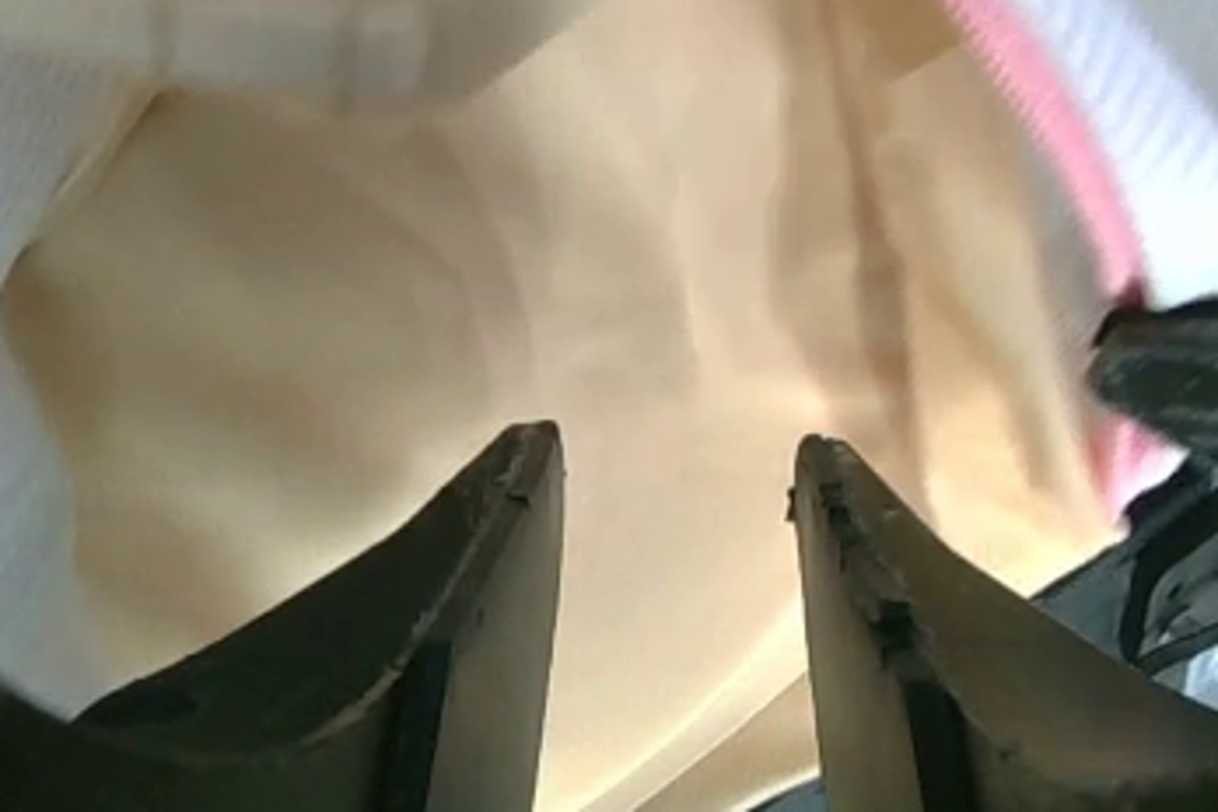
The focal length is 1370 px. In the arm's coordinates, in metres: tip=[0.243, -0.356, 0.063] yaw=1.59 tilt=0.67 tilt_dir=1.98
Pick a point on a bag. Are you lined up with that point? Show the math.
Bag: pixel (183, 183)
Where the gripper would land, going straight down: (610, 384)
Gap right in the image ≈ -0.038 m
Gap up in the image ≈ 0.036 m
Image right, in the arm's axes = (cos(yaw), sin(yaw)) = (cos(1.59), sin(1.59)) = (-0.019, 1.000)
Image up, in the arm's axes = (-sin(yaw), cos(yaw)) = (-1.000, -0.019)
Move = gap right * image right + gap up * image up = -0.038 * (-0.019, 1.000) + 0.036 * (-1.000, -0.019) = (-0.035, -0.039) m
Goal = tip + move = (0.243, -0.356) + (-0.035, -0.039) = (0.208, -0.395) m
Length of the move = sqrt((-0.035)^2 + (-0.039)^2) = 0.052 m
Lined up (within 0.02 m)? 0.052 >= 0.02, so no
